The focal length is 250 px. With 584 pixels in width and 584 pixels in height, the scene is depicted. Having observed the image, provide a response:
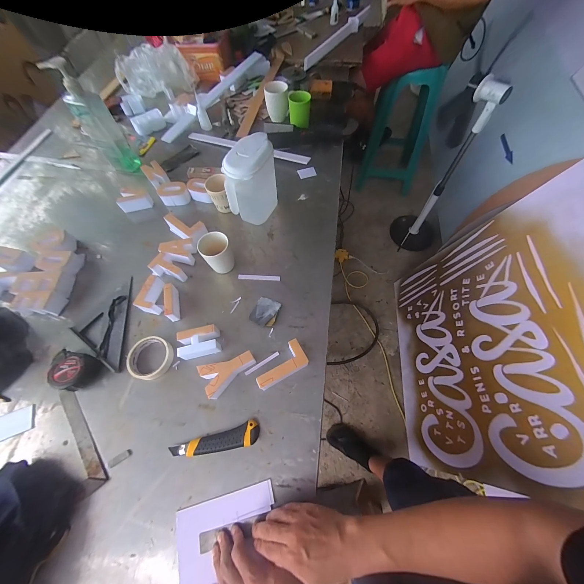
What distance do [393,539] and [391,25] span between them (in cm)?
199.3

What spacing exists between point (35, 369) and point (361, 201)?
5.813 feet

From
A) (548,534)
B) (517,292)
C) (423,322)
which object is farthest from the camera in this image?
(423,322)

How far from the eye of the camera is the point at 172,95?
1.016 metres

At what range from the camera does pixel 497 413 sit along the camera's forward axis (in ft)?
2.597

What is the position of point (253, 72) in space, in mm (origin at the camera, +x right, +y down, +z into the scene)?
(-168, -950, 1069)

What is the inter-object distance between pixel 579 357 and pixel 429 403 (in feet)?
1.721

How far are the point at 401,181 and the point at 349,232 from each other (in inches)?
21.23

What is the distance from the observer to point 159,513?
17.43 inches

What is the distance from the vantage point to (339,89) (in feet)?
3.068

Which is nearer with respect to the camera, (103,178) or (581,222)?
(581,222)

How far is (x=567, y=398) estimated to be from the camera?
636 mm

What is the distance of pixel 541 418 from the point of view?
680mm

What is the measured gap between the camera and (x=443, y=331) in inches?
40.62

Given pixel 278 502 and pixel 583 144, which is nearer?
pixel 278 502

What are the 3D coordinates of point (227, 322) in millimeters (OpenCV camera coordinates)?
(-155, 73, 592)

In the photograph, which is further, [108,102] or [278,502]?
[108,102]

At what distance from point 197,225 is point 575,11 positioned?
68.18 inches

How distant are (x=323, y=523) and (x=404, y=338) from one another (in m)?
1.037

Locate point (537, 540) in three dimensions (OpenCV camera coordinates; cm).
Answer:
(25.4, 25.7, 25.5)

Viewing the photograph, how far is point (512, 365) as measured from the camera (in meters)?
0.771

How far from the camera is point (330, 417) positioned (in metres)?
1.166

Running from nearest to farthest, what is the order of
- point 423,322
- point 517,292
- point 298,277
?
point 298,277, point 517,292, point 423,322
